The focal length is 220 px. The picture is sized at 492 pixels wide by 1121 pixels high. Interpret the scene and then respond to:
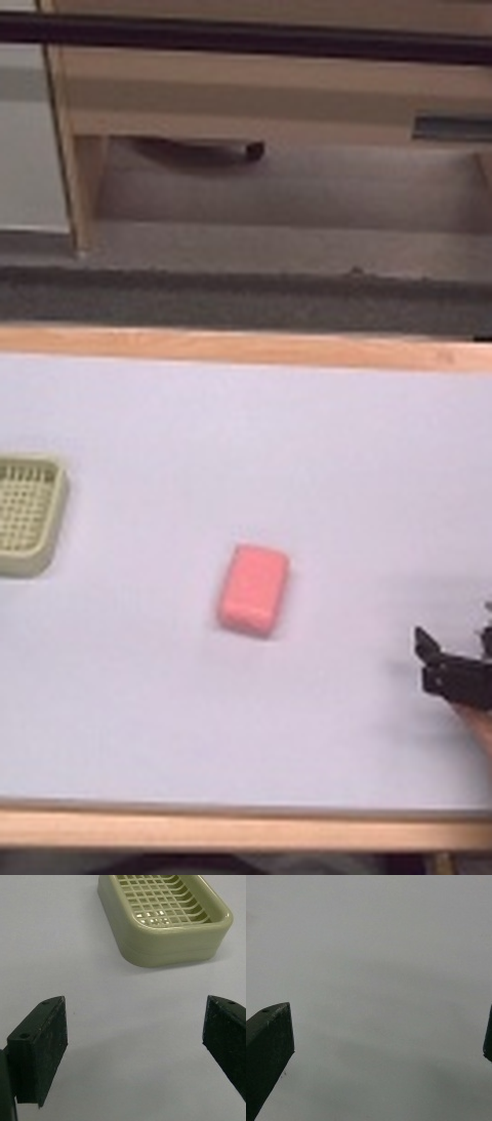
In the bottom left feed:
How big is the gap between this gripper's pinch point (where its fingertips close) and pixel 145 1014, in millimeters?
36

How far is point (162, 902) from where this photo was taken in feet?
0.643

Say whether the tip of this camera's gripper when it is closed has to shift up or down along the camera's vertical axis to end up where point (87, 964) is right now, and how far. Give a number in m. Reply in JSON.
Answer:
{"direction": "up", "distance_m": 0.031}

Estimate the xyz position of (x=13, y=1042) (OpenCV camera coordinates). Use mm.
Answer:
(-32, 13, 64)

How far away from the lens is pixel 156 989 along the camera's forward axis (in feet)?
0.528

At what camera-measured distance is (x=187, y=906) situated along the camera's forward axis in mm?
204

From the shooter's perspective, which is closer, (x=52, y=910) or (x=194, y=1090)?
(x=194, y=1090)

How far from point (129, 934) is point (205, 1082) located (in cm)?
10.6

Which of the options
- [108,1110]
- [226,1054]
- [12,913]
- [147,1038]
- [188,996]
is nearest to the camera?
[226,1054]

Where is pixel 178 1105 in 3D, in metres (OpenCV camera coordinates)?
(0.030, 0.057, 0.119)

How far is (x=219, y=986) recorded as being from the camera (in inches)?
6.76

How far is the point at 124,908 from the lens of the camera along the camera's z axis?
6.25 inches

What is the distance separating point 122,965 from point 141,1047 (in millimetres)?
66

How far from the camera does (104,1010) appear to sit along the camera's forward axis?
0.145 m

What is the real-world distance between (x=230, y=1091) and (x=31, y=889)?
0.230 meters

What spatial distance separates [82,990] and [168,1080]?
0.257 ft

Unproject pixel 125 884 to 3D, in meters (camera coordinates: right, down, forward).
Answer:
(0.002, -0.106, 0.206)

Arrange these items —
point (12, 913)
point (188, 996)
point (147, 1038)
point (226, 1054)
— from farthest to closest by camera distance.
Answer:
1. point (12, 913)
2. point (188, 996)
3. point (147, 1038)
4. point (226, 1054)

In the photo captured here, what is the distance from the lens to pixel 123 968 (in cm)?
16.7

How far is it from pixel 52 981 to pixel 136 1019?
0.208ft

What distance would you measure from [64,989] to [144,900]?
0.111 metres

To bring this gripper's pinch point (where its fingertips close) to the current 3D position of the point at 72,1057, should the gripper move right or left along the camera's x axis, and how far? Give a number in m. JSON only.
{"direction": "left", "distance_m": 0.034}

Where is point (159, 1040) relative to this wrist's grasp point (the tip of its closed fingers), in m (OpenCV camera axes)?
(0.017, 0.020, 0.026)

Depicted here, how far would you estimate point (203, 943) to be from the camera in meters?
0.168

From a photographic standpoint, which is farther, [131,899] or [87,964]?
[131,899]

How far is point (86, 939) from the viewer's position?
180 mm
